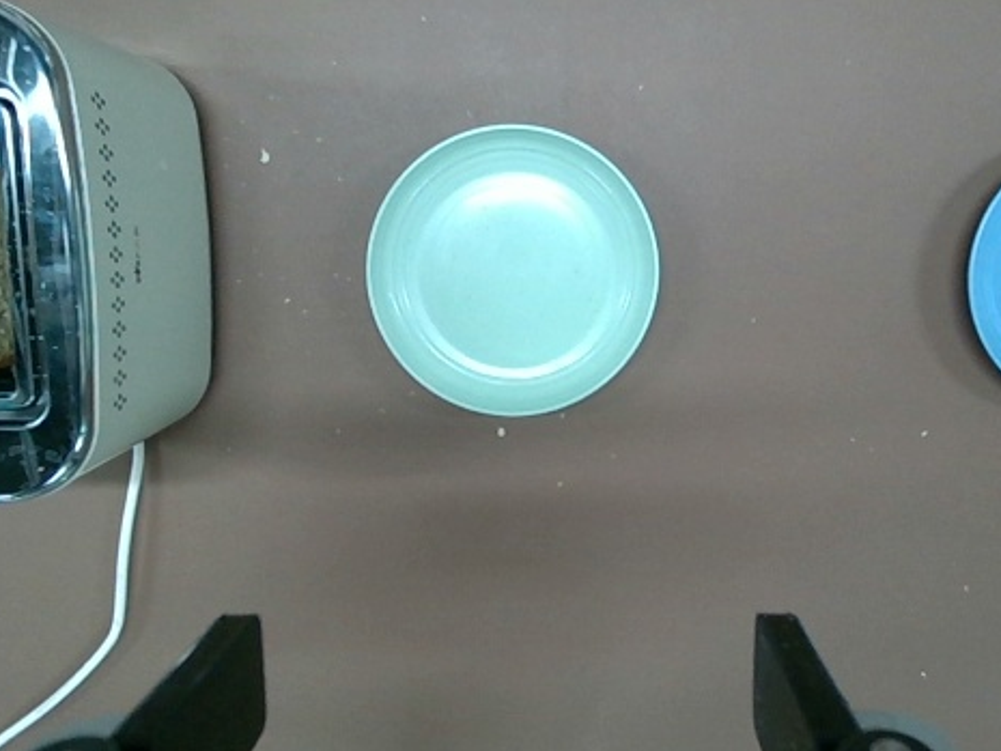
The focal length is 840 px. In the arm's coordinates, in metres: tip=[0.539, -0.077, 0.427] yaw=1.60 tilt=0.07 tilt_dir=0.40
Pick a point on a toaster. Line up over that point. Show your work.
Toaster: pixel (87, 125)
Where the gripper would land: (536, 315)
Gap right in the picture ≈ -0.220 m
Gap up in the picture ≈ 0.123 m
Picture right, in the arm's axes = (cos(yaw), sin(yaw)) = (cos(1.60), sin(1.60)) = (-0.029, 1.000)
Picture up, in the arm's axes = (-sin(yaw), cos(yaw)) = (-1.000, -0.029)
Move = gap right × picture right + gap up × picture up = -0.220 × (-0.029, 1.000) + 0.123 × (-1.000, -0.029) = (-0.117, -0.224) m
Goal = tip + move = (0.539, -0.077) + (-0.117, -0.224) = (0.422, -0.301) m
Length of the move = √((-0.117)² + (-0.224)²) = 0.253 m
Already lined up (within 0.02 m)? 0.253 ≥ 0.02, so no
